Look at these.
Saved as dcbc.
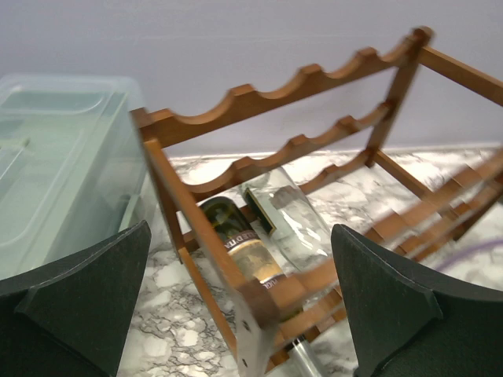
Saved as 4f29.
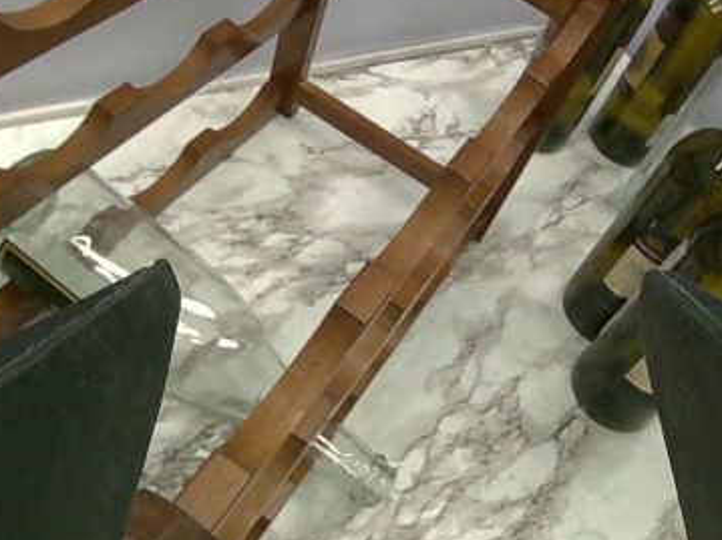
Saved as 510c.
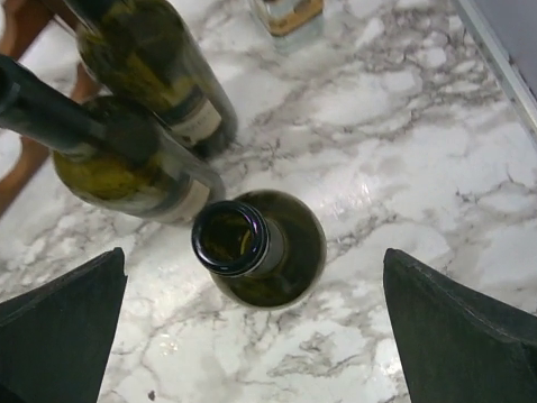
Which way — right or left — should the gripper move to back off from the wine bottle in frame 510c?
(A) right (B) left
(A)
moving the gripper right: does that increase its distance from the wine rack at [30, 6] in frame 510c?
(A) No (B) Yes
(B)
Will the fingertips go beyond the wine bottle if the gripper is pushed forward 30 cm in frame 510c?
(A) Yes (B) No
(A)
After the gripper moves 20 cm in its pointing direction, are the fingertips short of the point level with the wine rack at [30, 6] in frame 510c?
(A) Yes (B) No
(A)
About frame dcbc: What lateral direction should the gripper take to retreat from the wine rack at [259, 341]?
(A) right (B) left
(B)
